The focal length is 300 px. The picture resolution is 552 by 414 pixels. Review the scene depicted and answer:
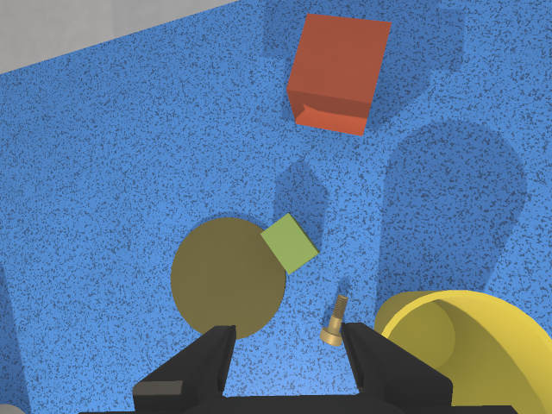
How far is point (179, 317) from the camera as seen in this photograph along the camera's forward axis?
236 mm

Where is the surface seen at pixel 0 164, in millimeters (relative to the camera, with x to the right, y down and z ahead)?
(-267, -41, 290)

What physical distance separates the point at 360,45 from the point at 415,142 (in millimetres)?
82

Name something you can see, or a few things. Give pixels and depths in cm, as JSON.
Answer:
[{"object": "cup", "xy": [474, 346], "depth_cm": 17.5}, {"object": "bolt", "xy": [334, 324], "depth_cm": 20.3}, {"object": "block", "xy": [290, 243], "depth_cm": 19.1}, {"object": "coaster", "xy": [227, 277], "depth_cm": 22.9}]

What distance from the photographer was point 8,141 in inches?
11.49

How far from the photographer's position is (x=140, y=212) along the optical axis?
25.5 cm

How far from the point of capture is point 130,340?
24.0 centimetres

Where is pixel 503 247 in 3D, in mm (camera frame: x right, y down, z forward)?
(153, 28, 201)

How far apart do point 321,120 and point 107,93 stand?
0.203 m

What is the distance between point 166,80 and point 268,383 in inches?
10.40

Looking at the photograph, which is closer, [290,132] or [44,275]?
[290,132]

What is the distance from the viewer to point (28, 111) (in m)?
0.292

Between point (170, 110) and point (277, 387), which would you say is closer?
point (277, 387)

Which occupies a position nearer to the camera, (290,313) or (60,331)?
(290,313)

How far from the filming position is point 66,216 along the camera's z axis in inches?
10.53

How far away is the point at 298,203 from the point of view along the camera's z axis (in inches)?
9.09

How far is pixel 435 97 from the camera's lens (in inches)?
8.79

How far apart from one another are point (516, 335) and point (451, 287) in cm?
6.6
